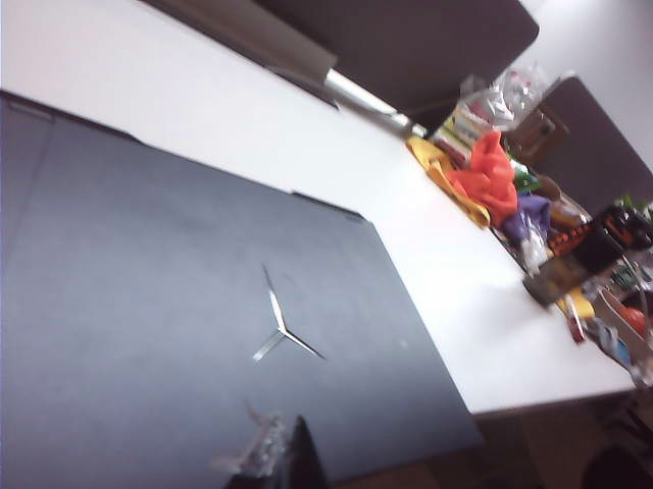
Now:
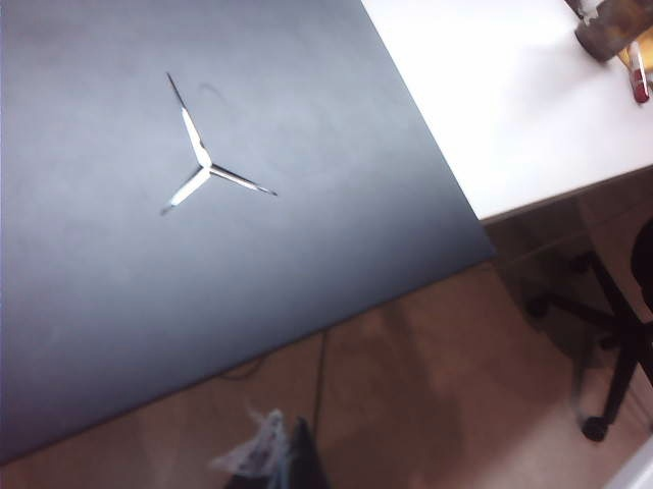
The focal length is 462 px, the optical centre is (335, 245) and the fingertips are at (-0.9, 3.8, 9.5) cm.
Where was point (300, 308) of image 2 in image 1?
[342, 454]
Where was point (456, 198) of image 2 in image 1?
[450, 387]
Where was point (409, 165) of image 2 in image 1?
[415, 355]
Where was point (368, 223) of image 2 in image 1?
[389, 394]
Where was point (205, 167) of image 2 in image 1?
[281, 331]
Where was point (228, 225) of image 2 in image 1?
[294, 377]
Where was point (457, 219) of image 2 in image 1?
[452, 405]
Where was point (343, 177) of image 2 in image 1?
[371, 356]
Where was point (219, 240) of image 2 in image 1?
[289, 387]
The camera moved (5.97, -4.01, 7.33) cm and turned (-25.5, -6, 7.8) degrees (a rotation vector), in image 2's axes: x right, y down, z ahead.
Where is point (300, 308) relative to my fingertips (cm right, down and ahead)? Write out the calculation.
In image 1: (342, 454)
Lens distortion: small
Corrected for the turn = (342, 454) rotated by (25.5, 6, -7.8) degrees = (401, 231)
Parallax in x = 401 - 300 = 101 px
Pixels from centre = 401 - 335 = 66 px
Depth = (focal length * move right - pixels from centre * move ahead) / parallax = (462 * 5.97 - 66 * 7.33) / 101 = (2758.14 - 483.78) / 101 = 2274.36 / 101 = 22.5 cm
Right of the camera = (x - centre x) * depth / focal length = (300 - 335) * 22.5 / 462 = -1.7 cm
Down from the camera = (y - centre y) * depth / focal length = (308 - 245) * 22.5 / 462 = 3.1 cm
Offset = (right, down, depth) - fingertips = (-1.7, 3.1, 22.5) - (-0.9, 3.8, 9.5) = (-0.8, -0.7, 13.0) cm
Is that point where the fingertips would close? no
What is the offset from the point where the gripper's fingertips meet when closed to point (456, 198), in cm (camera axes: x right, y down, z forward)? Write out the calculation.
In image 1: (450, 387)
Lens distortion: small
Corrected for the turn = (450, 387) rotated by (25.5, 6, -7.8) degrees = (504, 158)
Parallax in x = 504 - 456 = 48 px
Pixels from centre = 504 - 335 = 169 px
Depth = (focal length * move right - pixels from centre * move ahead) / parallax = (462 * 5.97 - 169 * 7.33) / 48 = (2758.14 - 1238.77) / 48 = 1519.37 / 48 = 31.7 cm
Right of the camera = (x - centre x) * depth / focal length = (456 - 335) * 31.7 / 462 = 8.3 cm
Down from the camera = (y - centre y) * depth / focal length = (198 - 245) * 31.7 / 462 = -3.2 cm
Offset = (right, down, depth) - fingertips = (8.3, -3.2, 31.7) - (-0.9, 3.8, 9.5) = (9.2, -7.0, 22.2) cm
Is that point where the fingertips would close? no
